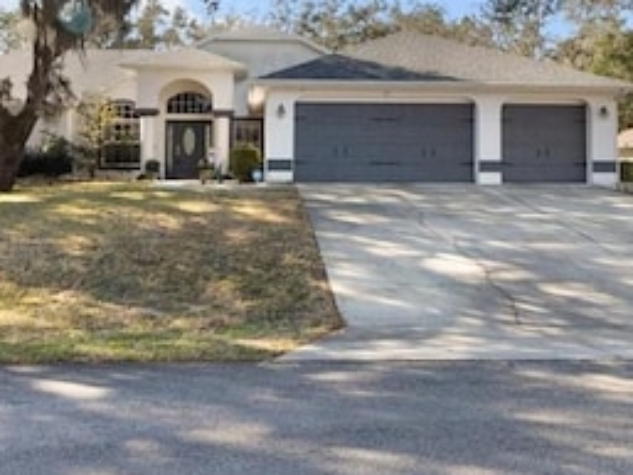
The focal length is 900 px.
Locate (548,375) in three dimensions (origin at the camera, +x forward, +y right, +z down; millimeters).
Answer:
(7371, 1836, 1088)

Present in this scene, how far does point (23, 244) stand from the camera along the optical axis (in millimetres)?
13199

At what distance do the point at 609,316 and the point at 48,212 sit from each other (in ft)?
31.4

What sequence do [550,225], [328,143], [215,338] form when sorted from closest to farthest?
[215,338], [550,225], [328,143]

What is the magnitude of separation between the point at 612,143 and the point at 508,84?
3210mm

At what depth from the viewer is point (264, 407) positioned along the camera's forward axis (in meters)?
6.19

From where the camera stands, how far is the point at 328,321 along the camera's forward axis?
1024 centimetres

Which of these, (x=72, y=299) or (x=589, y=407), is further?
(x=72, y=299)

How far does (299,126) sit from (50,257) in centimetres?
1072

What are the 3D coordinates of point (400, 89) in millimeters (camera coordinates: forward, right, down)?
(22227, 2048, -3665)

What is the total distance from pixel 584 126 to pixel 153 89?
38.2 feet

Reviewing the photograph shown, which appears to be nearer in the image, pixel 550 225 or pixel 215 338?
pixel 215 338

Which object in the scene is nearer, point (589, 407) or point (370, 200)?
point (589, 407)

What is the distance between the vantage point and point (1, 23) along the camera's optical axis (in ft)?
122

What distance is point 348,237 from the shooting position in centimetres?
1481

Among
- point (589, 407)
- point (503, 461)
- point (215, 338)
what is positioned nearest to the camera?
point (503, 461)

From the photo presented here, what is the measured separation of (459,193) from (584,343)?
37.8 feet

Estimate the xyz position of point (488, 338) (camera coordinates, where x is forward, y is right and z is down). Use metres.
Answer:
(9.31, 1.73, 1.01)

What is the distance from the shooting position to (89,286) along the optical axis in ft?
37.8

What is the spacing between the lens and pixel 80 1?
18.5 m

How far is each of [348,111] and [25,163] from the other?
379 inches

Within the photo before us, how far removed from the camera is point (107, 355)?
26.3 feet

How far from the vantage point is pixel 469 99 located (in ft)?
74.2
